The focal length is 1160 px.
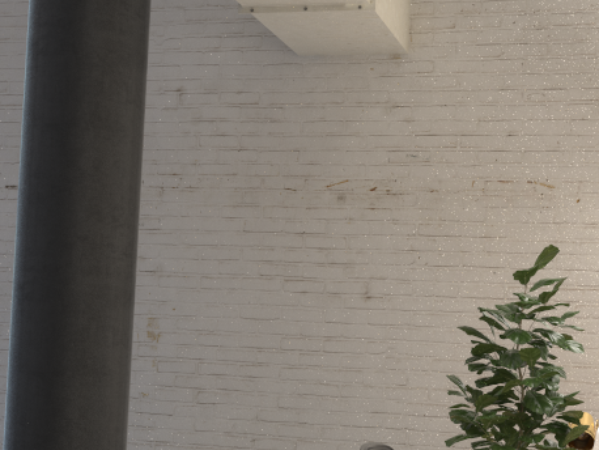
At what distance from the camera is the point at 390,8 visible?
5600mm

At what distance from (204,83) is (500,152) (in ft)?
5.43

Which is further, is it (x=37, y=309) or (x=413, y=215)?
(x=413, y=215)

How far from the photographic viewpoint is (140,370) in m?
6.28

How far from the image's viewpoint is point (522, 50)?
5.88 metres

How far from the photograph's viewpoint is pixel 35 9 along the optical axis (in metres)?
5.10

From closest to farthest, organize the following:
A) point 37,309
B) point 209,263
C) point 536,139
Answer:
point 37,309 < point 536,139 < point 209,263

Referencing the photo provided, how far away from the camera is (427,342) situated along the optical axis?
5.85 metres

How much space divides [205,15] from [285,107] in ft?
2.30

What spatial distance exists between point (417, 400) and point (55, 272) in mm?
1991

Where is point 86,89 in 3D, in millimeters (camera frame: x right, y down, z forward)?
(-896, -568, 4986)

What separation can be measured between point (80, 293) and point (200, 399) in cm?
147

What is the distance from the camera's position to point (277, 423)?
6.03 metres

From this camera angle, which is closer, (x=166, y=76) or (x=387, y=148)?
(x=387, y=148)

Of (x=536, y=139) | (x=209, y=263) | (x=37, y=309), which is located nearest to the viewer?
(x=37, y=309)

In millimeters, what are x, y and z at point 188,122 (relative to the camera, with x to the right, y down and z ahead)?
(-596, -552, 6358)

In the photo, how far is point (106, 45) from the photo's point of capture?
5029mm

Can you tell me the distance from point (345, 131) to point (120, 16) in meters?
1.49

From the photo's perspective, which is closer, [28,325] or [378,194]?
[28,325]

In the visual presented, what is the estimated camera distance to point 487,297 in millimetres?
5787

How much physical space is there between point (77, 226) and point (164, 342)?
1.49 meters

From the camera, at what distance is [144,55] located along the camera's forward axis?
5212mm

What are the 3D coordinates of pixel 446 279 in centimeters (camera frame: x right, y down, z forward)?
(75, 28, 586)
